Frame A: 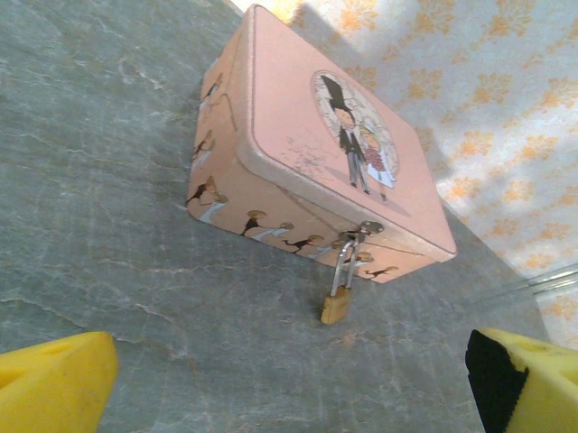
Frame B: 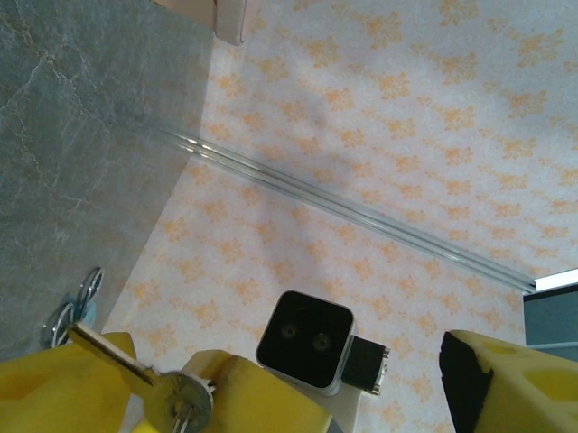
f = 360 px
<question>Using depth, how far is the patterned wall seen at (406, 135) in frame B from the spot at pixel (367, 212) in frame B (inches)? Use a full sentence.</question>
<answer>Measured point to point, the patterned wall seen at (406, 135) in frame B and the spot at pixel (367, 212) in frame B are 10.5in apart.</answer>
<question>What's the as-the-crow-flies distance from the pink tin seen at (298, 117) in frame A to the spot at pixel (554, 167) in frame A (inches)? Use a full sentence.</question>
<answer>The spot at pixel (554, 167) in frame A lies at a distance from the pink tin seen at (298, 117) in frame A of about 21.8in.</answer>
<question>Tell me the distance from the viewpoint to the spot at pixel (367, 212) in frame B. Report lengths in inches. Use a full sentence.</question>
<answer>The depth of the spot at pixel (367, 212) in frame B is 34.3in.</answer>
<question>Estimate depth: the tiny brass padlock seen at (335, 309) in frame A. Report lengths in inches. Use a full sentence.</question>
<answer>The camera sees the tiny brass padlock seen at (335, 309) in frame A at a depth of 11.5in.</answer>
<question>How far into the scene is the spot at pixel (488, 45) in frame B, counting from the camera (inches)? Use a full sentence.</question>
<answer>The camera sees the spot at pixel (488, 45) in frame B at a depth of 18.4in.</answer>
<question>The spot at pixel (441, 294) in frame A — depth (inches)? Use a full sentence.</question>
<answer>The spot at pixel (441, 294) in frame A lies at roughly 18.4in from the camera.</answer>
